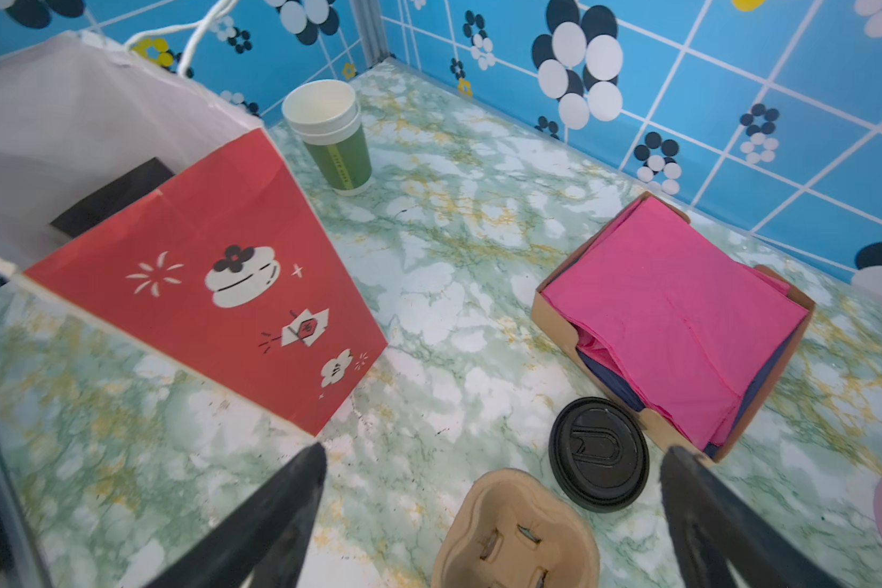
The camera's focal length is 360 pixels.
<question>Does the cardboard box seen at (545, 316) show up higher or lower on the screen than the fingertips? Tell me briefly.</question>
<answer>The cardboard box seen at (545, 316) is higher in the image.</answer>
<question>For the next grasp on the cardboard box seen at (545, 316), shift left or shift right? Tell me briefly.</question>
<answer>Easy: right.</answer>
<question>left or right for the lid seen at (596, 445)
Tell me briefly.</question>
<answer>right</answer>
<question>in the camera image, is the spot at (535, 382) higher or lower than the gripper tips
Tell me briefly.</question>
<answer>The spot at (535, 382) is higher in the camera image.</answer>
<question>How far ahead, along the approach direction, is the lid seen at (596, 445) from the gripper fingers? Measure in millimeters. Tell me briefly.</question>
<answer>164 millimeters or so.</answer>
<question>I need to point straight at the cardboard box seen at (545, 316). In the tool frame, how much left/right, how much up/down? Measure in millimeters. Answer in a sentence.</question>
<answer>Shift 66 millimeters right and 132 millimeters down.</answer>
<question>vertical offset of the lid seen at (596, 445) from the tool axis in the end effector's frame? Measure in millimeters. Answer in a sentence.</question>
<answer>Go 199 millimeters down.</answer>
